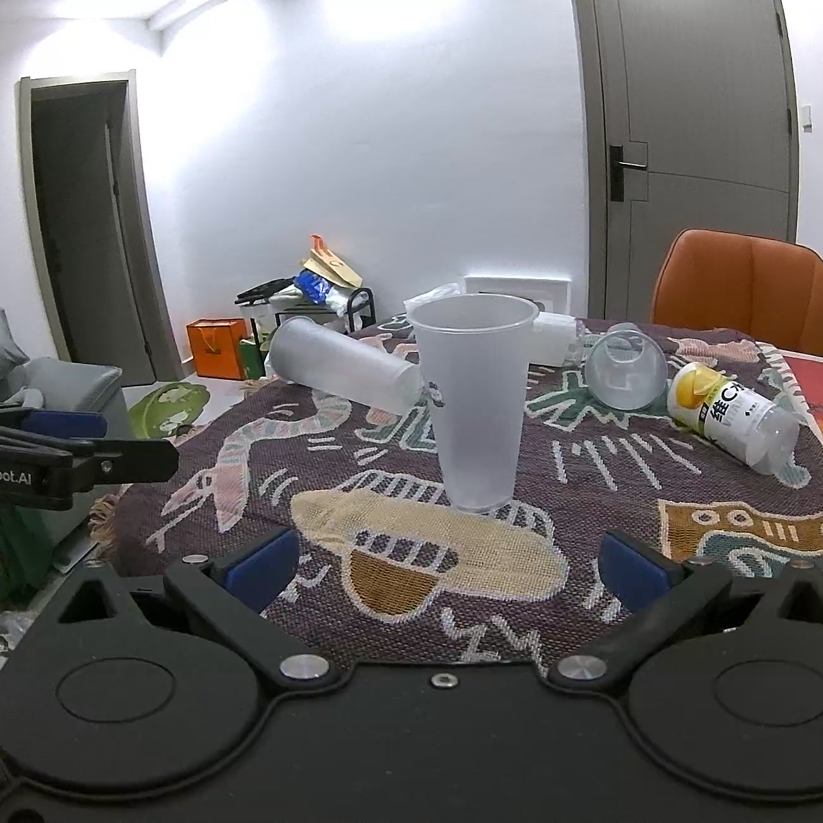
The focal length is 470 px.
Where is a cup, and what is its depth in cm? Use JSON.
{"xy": [474, 341], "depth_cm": 26.7}
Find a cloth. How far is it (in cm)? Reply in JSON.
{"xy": [400, 575], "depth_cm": 29.6}
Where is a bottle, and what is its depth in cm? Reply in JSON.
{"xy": [731, 415], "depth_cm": 35.2}
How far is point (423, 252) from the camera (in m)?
1.96
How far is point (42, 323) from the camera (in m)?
1.67
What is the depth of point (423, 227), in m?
1.91
